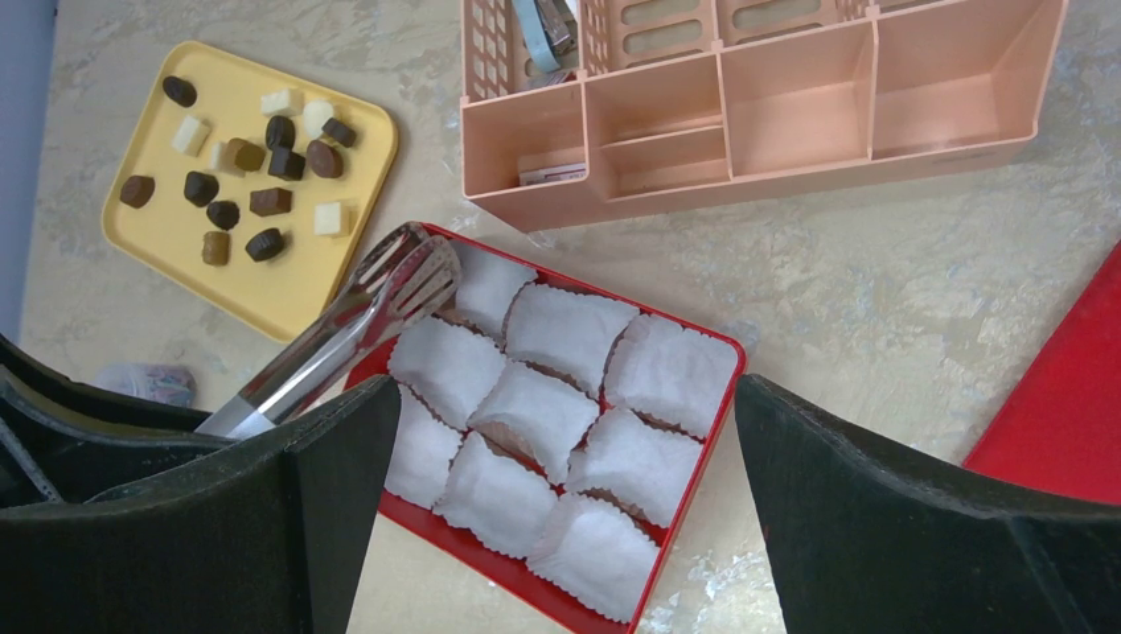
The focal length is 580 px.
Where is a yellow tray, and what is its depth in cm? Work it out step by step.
Pixel: (278, 291)
Opposite edges: (201, 296), (292, 76)
Span in pixels = sqrt((292 - 201)^2 + (296 - 76)^2) = 238 px
True span: about 22.4 cm
Distance from the camera = focal length * true span / span in pixels = 580 * 22.4 / 238 = 54.6 cm
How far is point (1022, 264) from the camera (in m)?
0.34
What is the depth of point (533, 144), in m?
0.42
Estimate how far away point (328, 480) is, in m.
0.11
